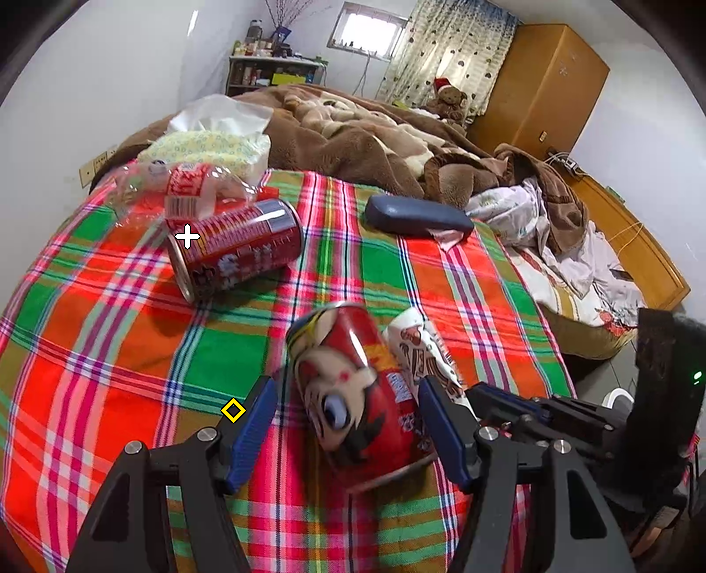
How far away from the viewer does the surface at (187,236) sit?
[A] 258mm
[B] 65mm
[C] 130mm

C

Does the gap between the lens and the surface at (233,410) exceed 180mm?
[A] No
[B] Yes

A

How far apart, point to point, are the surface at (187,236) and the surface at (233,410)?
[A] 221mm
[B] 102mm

B

